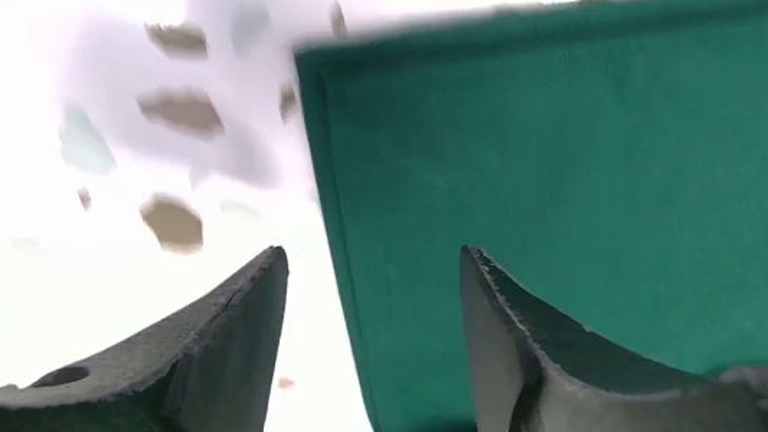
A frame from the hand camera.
Distance from the fingertips to the green cloth at x=647, y=153: 96 mm.
